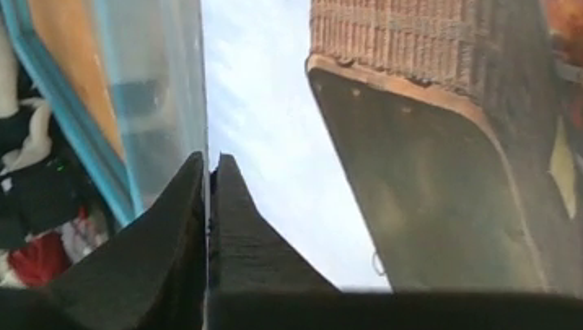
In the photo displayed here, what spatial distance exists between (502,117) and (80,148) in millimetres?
460

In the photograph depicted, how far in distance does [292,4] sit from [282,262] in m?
0.131

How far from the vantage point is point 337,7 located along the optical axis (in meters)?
0.185

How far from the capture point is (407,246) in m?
0.205

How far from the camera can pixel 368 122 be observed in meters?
0.196

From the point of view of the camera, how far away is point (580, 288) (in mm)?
153

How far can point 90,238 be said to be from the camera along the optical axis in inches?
30.00

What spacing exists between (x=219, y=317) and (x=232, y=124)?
252 millimetres

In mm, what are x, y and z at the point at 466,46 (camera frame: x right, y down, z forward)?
(37, -26, 150)

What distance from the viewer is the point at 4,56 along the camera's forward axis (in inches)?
26.87

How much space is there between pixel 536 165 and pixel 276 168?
5.10 inches

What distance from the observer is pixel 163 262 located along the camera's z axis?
0.088 meters

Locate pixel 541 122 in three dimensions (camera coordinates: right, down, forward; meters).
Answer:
(0.049, -0.009, 0.142)

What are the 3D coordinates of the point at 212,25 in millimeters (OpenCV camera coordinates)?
(-30, -54, 262)

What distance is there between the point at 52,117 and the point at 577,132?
2.215ft

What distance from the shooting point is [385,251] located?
21.7 centimetres

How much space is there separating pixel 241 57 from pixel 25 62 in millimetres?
464

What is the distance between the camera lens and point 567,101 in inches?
5.26
